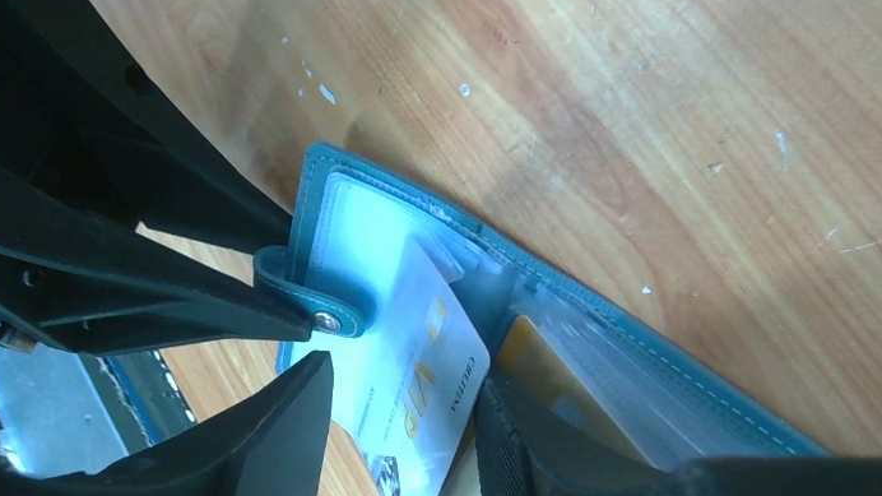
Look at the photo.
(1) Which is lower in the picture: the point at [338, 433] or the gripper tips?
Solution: the point at [338, 433]
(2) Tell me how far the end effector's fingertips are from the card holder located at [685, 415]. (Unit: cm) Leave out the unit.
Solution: 7
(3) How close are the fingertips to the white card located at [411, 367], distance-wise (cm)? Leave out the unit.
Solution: 2
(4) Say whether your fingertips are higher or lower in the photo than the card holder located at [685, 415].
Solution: higher
